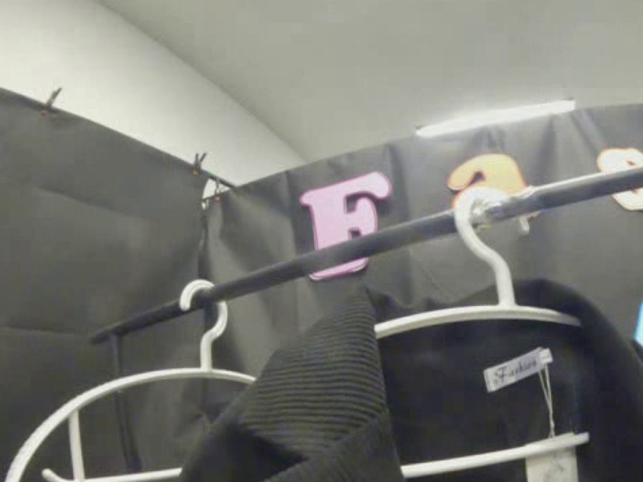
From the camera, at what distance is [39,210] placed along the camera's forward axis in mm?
927

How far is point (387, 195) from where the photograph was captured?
1231 millimetres

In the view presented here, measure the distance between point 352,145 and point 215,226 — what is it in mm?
1797

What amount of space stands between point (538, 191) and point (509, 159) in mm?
992

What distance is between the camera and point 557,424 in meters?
0.230

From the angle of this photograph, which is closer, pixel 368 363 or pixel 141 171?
pixel 368 363

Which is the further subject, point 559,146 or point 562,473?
point 559,146

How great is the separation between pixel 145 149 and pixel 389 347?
1356 mm

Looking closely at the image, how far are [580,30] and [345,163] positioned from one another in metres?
1.865

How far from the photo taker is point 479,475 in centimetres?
21.5

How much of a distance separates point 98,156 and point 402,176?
91.3cm

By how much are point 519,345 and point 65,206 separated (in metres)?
1.116

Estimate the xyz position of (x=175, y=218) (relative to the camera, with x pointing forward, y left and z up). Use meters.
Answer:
(1.343, 0.468, 0.095)

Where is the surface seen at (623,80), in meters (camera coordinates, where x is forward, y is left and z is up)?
(2.116, -1.843, 1.291)

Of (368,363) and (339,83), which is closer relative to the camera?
(368,363)

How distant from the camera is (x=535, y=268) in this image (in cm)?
99.0

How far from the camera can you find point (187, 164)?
4.982 feet

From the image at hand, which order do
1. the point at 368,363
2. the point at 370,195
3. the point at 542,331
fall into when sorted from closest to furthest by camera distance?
the point at 368,363, the point at 542,331, the point at 370,195

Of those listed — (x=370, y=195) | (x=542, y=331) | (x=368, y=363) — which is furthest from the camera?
(x=370, y=195)

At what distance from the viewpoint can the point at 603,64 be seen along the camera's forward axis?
81.64 inches

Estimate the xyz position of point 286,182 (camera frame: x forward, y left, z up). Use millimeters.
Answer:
(1421, 117, 223)

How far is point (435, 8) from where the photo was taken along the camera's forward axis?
6.530 ft

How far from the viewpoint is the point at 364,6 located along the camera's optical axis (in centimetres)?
198.0
